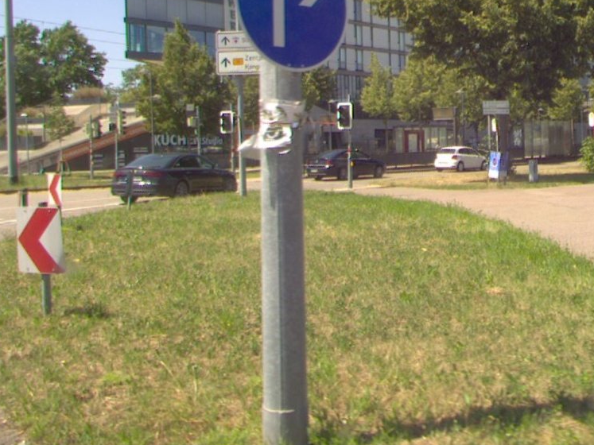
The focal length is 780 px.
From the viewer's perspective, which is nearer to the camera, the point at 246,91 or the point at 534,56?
the point at 534,56

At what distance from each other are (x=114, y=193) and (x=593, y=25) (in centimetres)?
1657

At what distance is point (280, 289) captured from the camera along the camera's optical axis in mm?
7681

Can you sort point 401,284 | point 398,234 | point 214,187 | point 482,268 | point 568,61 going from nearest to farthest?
point 401,284 → point 482,268 → point 398,234 → point 214,187 → point 568,61

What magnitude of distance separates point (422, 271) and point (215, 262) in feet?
9.55

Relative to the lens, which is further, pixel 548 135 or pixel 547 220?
pixel 548 135

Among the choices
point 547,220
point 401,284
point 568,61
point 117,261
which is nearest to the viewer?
point 401,284

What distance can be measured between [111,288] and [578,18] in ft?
77.2

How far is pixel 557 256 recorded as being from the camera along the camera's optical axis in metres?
9.19

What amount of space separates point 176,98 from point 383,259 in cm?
5360

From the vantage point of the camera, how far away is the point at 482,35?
29612 millimetres

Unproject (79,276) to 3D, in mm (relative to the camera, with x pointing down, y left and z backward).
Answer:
(504, 2122, -8554)

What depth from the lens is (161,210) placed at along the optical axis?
1776cm

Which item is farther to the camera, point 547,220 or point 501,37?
point 501,37

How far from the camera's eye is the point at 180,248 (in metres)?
11.2

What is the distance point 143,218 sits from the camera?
1597 cm

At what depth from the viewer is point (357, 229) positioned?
44.2 feet

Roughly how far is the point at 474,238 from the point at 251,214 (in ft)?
23.2

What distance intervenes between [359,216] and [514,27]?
13.2 m

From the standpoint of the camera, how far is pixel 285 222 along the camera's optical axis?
1531cm

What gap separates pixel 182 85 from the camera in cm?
6305

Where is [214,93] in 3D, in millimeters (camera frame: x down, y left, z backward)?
(-9524, 6118, -61606)

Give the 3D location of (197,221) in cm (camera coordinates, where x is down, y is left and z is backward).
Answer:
(-4, 178, -1532)
